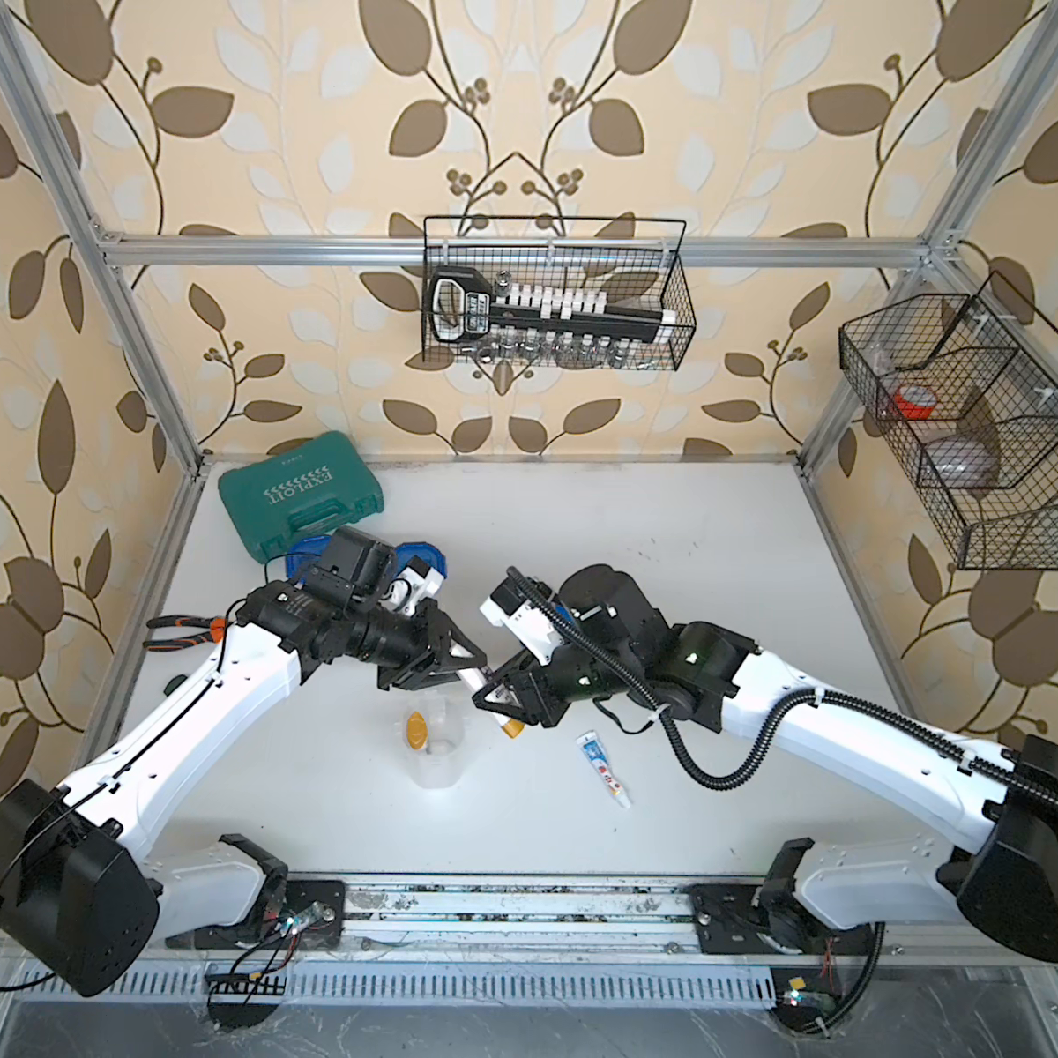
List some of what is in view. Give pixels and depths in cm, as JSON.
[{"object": "aluminium frame", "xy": [115, 260], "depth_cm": 95.5}, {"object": "black socket wrench set", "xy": [497, 312], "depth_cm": 86.4}, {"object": "red tape roll", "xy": [914, 400], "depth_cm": 82.6}, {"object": "green plastic tool case", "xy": [268, 505], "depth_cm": 110.9}]
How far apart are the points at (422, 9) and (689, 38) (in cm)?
30.9
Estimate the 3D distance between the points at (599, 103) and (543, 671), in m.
0.697
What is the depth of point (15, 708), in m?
0.806
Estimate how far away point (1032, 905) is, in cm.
40.9
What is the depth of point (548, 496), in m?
1.250
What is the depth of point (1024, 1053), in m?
0.681
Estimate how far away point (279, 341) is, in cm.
107.9
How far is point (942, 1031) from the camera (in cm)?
68.7
